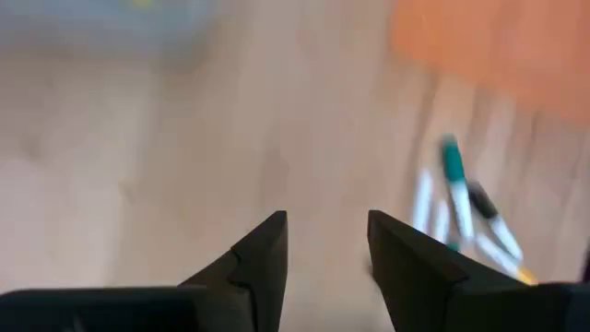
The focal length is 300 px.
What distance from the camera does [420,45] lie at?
22.9 centimetres

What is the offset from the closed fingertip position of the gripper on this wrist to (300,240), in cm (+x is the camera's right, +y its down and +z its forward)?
(-0.8, 3.1, 10.2)

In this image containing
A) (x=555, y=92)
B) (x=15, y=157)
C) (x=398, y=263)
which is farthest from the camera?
(x=555, y=92)

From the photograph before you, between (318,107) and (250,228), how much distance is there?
9.6cm

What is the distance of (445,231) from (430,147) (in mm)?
72

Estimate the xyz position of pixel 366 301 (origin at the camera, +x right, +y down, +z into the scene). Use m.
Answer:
(0.053, 0.102, 0.230)

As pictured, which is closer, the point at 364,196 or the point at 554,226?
the point at 364,196

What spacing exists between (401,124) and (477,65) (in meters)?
0.089

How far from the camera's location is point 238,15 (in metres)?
0.191

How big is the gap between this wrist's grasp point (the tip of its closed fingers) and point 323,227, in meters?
0.109

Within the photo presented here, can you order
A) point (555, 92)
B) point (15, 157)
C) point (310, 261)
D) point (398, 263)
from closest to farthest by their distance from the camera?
1. point (398, 263)
2. point (15, 157)
3. point (310, 261)
4. point (555, 92)

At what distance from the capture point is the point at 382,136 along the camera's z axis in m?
0.225

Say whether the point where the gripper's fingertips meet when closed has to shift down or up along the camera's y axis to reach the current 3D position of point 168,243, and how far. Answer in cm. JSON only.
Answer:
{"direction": "down", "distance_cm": 2.8}

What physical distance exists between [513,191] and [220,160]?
25.7 centimetres

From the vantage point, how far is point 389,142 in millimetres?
227

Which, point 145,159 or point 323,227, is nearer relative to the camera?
point 145,159

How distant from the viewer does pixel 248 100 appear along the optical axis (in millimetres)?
196

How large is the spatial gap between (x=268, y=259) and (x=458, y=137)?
0.748 ft

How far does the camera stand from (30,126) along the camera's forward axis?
0.536ft

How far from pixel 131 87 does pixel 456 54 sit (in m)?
0.240

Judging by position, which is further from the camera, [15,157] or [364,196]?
[364,196]

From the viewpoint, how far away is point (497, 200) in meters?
0.262

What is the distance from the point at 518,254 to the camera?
0.264m

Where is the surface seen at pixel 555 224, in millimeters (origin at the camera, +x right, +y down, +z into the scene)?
(248, 54, 284)

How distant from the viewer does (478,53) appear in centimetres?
24.6

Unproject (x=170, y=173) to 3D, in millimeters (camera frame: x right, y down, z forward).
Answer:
(-79, 3, 185)

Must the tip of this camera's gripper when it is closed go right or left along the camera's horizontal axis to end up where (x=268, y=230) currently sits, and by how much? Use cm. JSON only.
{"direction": "left", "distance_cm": 1.9}
